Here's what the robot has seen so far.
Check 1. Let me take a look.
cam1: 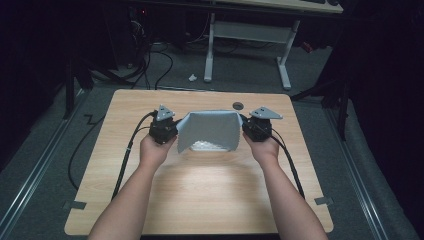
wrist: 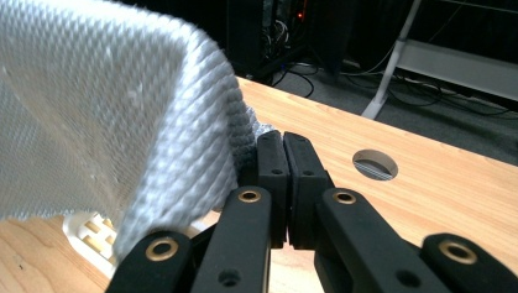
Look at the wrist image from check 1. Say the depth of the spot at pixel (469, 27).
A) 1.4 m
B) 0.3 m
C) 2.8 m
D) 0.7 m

A

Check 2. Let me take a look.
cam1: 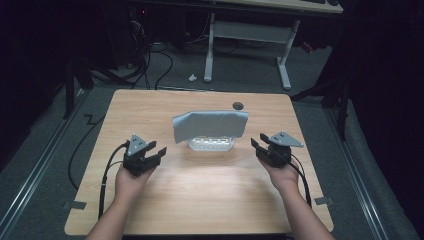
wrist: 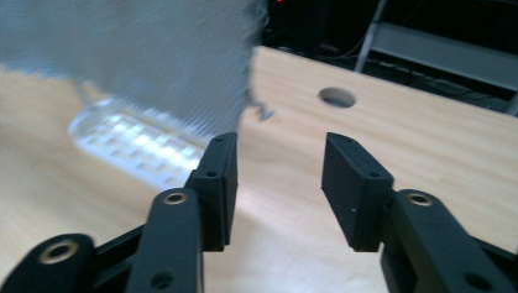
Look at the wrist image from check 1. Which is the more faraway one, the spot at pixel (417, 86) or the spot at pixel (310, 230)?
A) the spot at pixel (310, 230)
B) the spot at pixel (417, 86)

B

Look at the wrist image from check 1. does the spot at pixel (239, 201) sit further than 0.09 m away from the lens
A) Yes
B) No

B

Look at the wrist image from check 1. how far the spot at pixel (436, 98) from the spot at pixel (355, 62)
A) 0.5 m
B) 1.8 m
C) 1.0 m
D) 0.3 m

A

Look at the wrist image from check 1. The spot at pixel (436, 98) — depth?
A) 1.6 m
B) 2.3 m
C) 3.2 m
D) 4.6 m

A

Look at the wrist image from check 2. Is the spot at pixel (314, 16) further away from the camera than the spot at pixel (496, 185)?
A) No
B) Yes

B

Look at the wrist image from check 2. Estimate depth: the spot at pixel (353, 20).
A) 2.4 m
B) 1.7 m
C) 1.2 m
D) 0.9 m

B

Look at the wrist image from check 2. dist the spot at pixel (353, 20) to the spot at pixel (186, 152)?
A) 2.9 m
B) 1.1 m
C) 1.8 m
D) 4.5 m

C

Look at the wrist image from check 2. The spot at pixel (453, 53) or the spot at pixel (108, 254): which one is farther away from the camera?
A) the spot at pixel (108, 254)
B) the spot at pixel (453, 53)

B

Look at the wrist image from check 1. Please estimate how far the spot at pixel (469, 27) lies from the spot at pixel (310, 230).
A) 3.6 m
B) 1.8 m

B

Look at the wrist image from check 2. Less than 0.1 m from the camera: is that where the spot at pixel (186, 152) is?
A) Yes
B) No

B

